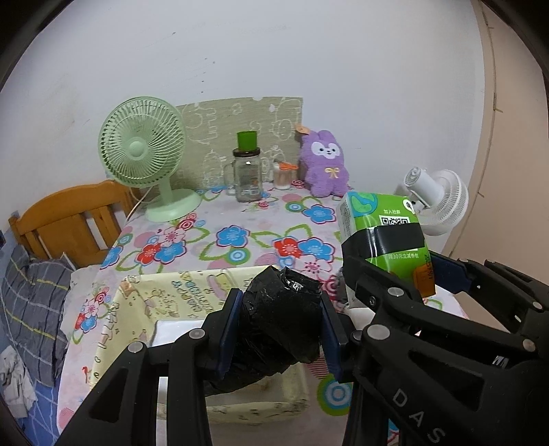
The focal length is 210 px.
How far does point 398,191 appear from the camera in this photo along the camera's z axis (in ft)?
2.72

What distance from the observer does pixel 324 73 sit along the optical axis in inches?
19.82

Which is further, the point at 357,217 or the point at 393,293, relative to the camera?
the point at 357,217

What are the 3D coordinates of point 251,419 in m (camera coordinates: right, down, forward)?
(-0.018, 0.130, 0.111)

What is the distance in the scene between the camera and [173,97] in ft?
1.53

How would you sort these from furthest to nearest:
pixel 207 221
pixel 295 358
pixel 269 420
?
1. pixel 207 221
2. pixel 269 420
3. pixel 295 358

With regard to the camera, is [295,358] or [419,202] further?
[419,202]

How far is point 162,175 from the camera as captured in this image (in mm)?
426

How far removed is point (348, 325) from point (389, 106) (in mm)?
835

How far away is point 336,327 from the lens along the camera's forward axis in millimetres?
75

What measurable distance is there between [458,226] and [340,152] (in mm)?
1029

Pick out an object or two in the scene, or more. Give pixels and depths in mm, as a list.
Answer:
- pale yellow fabric bin (178, 302): 237 mm
- crumpled black plastic bag (281, 319): 90 mm

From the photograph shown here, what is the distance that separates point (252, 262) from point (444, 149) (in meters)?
1.06

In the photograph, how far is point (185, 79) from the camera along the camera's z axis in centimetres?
44.1

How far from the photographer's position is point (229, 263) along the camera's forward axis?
38.2cm

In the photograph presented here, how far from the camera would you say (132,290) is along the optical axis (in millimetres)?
213

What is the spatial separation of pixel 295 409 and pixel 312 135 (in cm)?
66.5

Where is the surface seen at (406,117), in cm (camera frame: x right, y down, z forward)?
(51.6, -48.6, 62.1)
